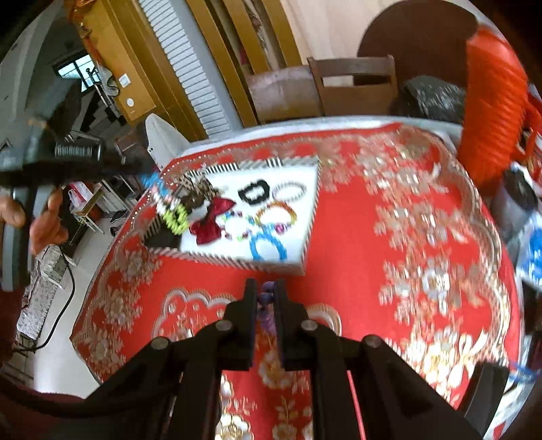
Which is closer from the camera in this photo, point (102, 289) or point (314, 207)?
point (314, 207)

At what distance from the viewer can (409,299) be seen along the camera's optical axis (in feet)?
0.65

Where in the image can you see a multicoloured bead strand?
(171, 212)

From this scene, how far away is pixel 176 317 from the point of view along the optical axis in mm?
286

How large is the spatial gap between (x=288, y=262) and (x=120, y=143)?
1.31 meters

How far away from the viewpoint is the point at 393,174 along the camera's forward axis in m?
0.33

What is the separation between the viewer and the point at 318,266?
10.70 inches

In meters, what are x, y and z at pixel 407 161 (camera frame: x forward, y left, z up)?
(0.337, -0.303, 0.147)

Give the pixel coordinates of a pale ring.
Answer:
(290,191)

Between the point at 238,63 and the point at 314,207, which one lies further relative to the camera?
the point at 238,63

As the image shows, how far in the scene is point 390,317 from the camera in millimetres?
196

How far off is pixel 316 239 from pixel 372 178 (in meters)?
0.17

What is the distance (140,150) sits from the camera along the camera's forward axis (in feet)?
3.35

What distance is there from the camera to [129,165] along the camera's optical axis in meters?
0.17

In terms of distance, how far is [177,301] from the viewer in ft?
1.00

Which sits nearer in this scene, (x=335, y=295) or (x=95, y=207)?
(x=335, y=295)

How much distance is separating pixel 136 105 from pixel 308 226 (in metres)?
1.38

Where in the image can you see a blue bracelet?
(268, 245)

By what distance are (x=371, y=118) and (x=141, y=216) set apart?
2.369ft

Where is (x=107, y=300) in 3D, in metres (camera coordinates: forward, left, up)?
(0.359, 0.351, -0.157)
